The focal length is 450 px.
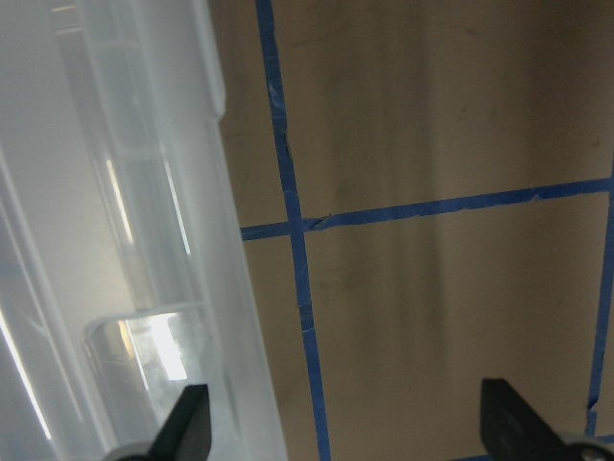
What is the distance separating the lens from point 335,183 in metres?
0.309

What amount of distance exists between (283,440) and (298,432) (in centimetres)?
1.5

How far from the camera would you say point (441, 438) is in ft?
1.272

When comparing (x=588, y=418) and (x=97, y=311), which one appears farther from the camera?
(x=588, y=418)

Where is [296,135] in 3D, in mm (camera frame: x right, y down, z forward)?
(-8, -63, 297)

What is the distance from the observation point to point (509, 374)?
1.216ft

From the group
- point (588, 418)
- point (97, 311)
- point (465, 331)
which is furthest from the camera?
point (588, 418)

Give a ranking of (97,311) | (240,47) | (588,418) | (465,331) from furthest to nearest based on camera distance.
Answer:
(588,418), (465,331), (97,311), (240,47)

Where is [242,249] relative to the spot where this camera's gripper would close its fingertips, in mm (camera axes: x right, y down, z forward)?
(-59, -44, 158)

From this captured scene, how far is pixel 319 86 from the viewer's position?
0.288 metres

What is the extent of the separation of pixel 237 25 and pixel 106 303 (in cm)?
20.6

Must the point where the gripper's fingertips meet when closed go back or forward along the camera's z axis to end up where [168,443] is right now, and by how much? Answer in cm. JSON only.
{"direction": "back", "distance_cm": 4.8}

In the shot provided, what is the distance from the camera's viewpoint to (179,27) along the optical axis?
0.271m

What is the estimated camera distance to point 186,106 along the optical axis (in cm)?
28.5

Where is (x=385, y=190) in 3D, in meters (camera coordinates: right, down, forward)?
(0.053, -0.028, 0.313)

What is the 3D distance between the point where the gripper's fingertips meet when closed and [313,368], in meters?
0.202

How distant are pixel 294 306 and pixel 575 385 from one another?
0.254 metres

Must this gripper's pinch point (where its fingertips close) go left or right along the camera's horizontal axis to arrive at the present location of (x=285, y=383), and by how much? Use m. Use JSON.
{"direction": "left", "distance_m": 0.031}

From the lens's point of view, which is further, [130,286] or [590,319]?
[590,319]

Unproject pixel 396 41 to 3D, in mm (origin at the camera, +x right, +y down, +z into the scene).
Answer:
(55, -119, 283)

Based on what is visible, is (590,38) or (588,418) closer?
(590,38)

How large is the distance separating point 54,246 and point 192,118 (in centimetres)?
12.5

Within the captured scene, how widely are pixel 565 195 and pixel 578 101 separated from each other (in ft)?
0.217

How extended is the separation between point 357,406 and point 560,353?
174 mm

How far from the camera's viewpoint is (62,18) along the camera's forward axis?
0.855 feet

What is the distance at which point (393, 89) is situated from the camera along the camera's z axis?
292 millimetres

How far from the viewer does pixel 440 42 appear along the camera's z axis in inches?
11.21
